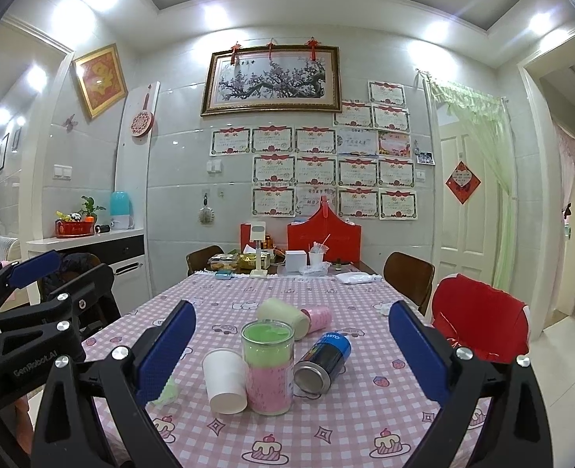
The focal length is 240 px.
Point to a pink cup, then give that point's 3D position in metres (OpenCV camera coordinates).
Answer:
[319, 318], at (0.073, 0.194, 0.530)

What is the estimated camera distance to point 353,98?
1.44m

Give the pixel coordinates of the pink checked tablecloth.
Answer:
(331,429)

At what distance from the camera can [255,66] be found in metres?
1.45

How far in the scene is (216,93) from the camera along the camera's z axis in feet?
4.87

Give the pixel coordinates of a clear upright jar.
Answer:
[269,366]

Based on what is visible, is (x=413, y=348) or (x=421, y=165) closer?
(x=413, y=348)

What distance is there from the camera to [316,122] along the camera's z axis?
1.47 m

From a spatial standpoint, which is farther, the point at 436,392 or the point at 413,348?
the point at 413,348

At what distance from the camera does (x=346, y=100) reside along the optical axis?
1.44m

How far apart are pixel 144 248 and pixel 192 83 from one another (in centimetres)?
131.4

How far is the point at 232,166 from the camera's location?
1.53 metres

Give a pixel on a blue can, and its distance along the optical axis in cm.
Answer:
(324, 362), 32.6 cm

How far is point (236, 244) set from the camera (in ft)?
5.16

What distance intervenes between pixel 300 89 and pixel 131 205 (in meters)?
1.49

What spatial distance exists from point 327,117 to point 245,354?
1539 mm

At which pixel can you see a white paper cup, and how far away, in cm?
[224,379], 28.3 cm

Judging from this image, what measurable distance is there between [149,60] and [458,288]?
264.7 cm

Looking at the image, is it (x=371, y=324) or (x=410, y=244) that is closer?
(x=371, y=324)

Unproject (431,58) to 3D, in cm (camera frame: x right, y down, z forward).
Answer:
(118.7, -145.7, 134.9)

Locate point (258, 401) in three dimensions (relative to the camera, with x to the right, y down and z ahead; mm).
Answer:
(-40, 225, 270)

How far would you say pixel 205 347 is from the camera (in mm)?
453

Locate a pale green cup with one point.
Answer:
(284,315)
